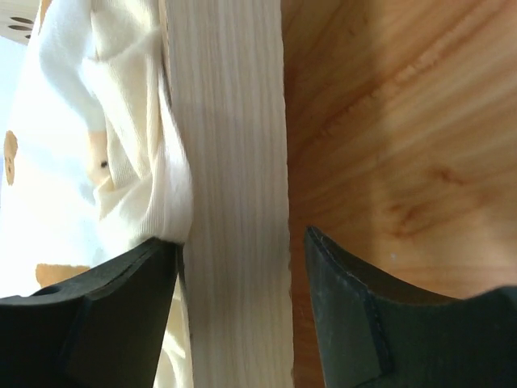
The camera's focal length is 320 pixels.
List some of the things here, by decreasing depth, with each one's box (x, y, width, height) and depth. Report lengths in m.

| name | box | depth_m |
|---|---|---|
| light wooden board | [283, 0, 234, 388] | 0.174 |
| light wooden board | [162, 0, 131, 388] | 0.128 |

